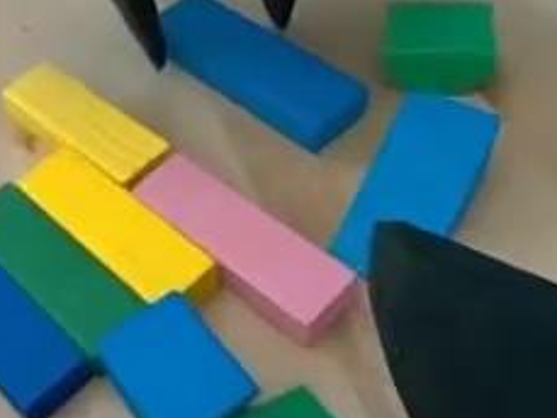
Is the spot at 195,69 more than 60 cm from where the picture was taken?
No.
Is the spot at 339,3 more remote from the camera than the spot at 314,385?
Yes.
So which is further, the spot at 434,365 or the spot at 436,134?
My answer is the spot at 436,134.
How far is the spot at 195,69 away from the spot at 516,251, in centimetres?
approx 13.0 cm
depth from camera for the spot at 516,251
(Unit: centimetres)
About 26.5 cm.
